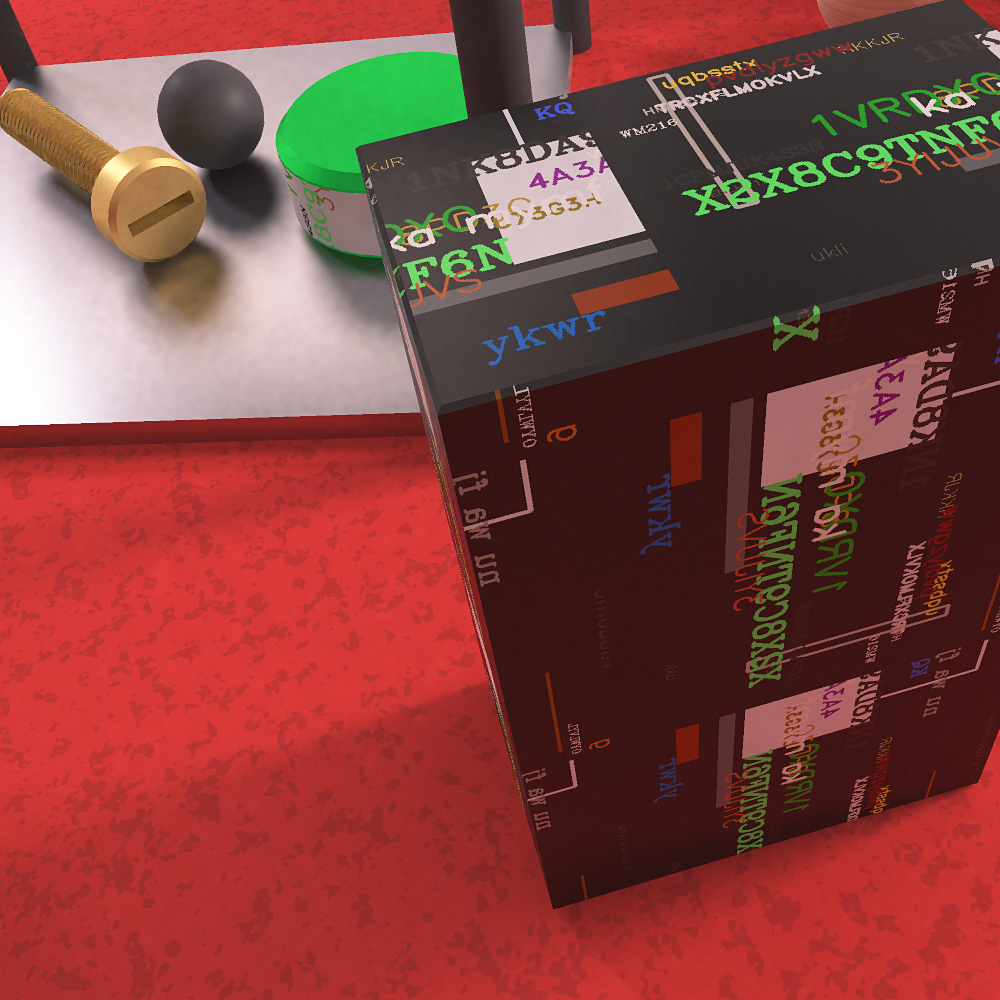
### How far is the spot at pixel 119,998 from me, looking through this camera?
25.5 cm.

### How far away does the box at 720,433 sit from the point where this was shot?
15.4 cm.

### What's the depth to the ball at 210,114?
42.4 cm.

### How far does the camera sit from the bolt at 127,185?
39.0 cm.

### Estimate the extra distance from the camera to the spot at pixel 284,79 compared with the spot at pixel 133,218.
9.7 cm.

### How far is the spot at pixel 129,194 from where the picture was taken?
39.2 cm.

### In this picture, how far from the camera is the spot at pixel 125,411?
36.7 cm.

